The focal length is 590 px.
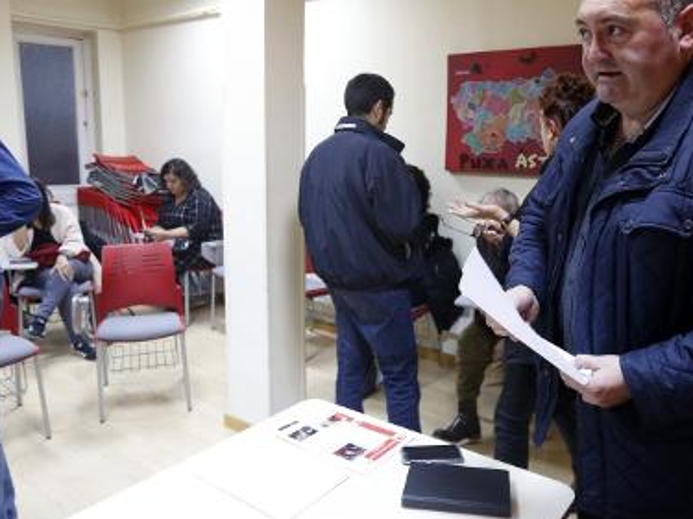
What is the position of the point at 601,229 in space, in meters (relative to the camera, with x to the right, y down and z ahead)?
(0.41, -0.05, 0.92)

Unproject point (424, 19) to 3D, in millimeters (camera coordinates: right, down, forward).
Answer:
(486, -1495, 3603)

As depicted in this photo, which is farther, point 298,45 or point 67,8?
point 67,8

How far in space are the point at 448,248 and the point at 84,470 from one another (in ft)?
7.21

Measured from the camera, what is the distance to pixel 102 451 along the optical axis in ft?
9.10

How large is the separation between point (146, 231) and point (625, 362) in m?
4.21

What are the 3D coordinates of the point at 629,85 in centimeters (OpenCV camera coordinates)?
(45, -28, 90)

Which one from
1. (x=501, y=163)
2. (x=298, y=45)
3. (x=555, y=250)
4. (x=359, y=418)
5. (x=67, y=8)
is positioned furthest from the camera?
(x=67, y=8)

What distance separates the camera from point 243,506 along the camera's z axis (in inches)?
43.4

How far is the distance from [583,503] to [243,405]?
2094mm

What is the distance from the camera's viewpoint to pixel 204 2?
16.0 feet

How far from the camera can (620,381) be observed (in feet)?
2.86

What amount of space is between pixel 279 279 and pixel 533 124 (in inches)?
66.4

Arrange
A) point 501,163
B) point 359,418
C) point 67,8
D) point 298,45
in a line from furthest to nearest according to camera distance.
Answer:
point 67,8, point 501,163, point 298,45, point 359,418

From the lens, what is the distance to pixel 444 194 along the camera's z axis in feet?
12.2

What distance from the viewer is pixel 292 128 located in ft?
8.70

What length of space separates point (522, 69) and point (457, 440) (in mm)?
2026

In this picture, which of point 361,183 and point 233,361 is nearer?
point 361,183

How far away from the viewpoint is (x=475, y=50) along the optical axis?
3425 mm

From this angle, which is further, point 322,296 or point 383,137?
point 322,296

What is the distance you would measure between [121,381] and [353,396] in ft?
5.56

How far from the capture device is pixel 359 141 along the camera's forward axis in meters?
2.18

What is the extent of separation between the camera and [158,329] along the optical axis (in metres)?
3.00
